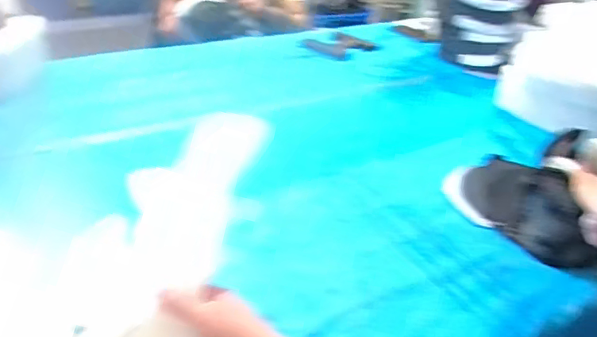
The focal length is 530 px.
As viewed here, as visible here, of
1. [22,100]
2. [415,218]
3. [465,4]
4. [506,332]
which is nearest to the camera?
[506,332]

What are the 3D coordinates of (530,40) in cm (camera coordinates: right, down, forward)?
(50.7, -27.8, 115.4)

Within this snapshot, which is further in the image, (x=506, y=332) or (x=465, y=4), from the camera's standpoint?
(x=465, y=4)

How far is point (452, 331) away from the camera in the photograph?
63.5cm

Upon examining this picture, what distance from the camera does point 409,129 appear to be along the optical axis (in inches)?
45.21

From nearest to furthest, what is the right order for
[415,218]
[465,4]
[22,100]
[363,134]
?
[415,218] < [363,134] < [22,100] < [465,4]

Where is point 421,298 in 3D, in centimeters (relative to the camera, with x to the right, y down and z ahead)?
(16.3, 17.1, 69.6)

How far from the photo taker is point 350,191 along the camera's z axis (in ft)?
3.034

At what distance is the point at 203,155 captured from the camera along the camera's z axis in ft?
2.187

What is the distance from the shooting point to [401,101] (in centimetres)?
125.6

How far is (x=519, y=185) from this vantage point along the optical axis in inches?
31.30

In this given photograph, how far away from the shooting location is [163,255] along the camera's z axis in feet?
2.122

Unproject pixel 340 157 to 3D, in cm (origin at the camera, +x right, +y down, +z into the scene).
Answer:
(8.3, -2.1, 104.9)

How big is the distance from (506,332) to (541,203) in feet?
0.744

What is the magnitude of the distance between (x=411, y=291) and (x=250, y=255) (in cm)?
22.3

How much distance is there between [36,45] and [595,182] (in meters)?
1.300

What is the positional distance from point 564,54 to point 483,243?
513mm

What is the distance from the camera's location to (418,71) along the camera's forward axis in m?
1.465

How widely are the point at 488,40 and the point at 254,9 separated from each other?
796 millimetres

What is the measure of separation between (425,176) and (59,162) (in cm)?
63.2

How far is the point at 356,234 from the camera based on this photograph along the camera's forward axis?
804 millimetres

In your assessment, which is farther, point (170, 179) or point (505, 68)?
point (505, 68)

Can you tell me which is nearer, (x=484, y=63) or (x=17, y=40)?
(x=17, y=40)
